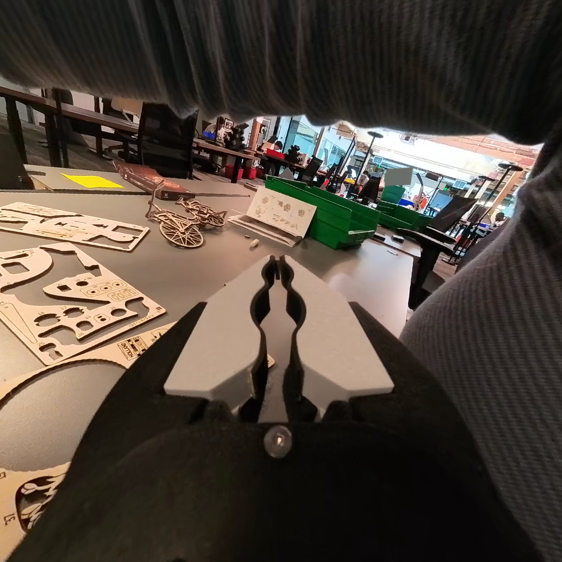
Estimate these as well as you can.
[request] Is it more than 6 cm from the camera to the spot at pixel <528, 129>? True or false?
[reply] True
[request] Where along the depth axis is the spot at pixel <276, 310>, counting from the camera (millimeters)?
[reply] 289 mm
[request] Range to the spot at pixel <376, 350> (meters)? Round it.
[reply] 0.08 m
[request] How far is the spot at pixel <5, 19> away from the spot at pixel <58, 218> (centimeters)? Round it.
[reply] 26 cm
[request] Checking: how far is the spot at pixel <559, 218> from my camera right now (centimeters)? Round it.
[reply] 10 cm
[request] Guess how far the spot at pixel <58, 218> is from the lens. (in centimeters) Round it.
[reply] 32 cm
